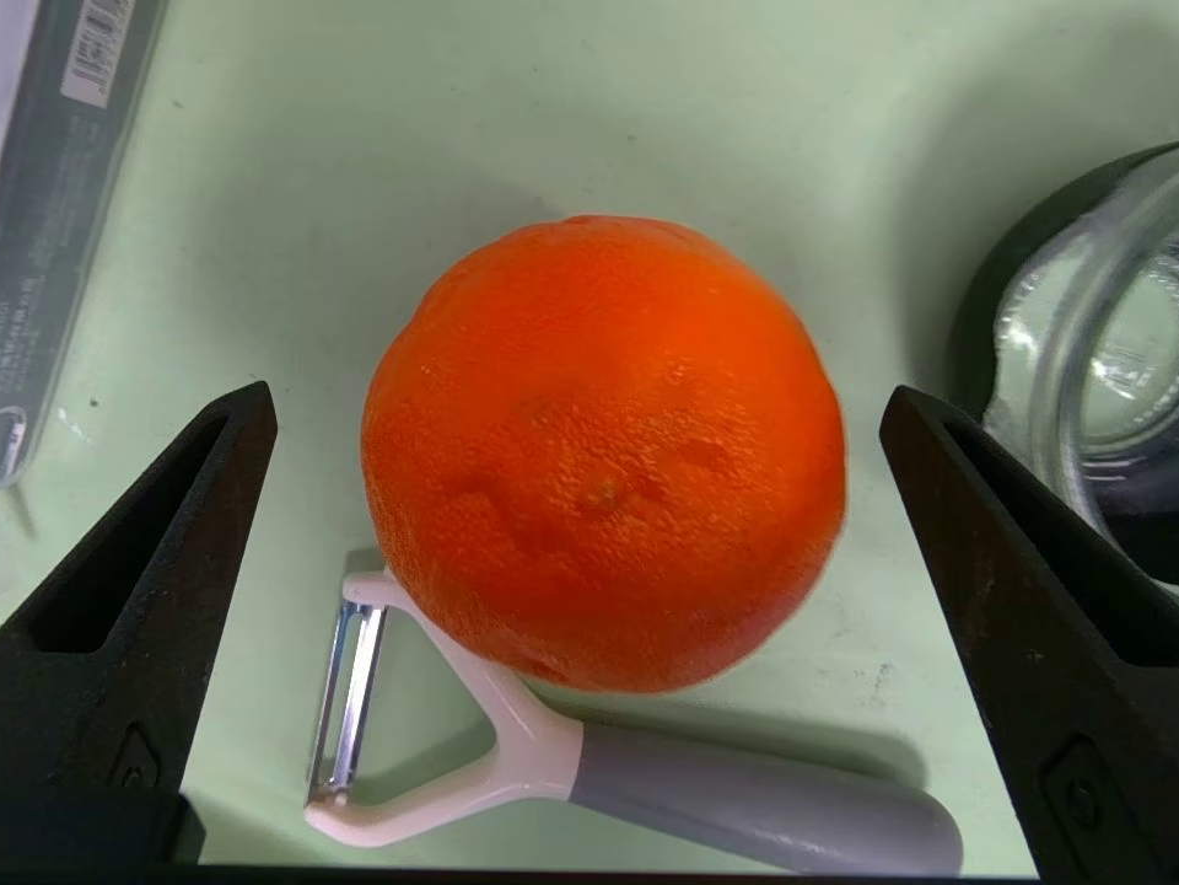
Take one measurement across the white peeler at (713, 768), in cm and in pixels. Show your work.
Real size ≈ 13.8 cm
Endpoints: (325, 700), (945, 809)
Apparent size = √((945 − 325)² + (809 − 700)²) = 630 px
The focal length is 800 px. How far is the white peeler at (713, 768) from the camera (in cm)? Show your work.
Depth = focal length × real size / apparent size = 800 × 13.8 / 630 = 17.5 cm
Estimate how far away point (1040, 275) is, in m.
0.12
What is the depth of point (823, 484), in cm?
10.2
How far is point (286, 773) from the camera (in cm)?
19.1
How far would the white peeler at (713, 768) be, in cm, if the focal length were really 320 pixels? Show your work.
Depth = focal length × real size / apparent size = 320 × 13.8 / 630 = 7.0 cm
